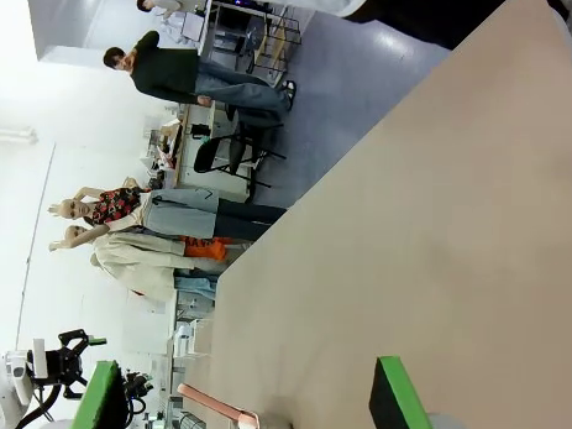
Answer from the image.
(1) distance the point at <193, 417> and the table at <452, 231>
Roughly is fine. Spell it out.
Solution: two thousand two hundred ninety-one millimetres
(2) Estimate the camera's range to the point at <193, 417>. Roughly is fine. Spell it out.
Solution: two thousand two hundred seventy-four millimetres
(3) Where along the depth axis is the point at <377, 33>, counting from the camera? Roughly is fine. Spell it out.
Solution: two thousand three hundred sixty-three millimetres
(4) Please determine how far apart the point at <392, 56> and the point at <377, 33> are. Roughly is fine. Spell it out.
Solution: two hundred eighty-nine millimetres
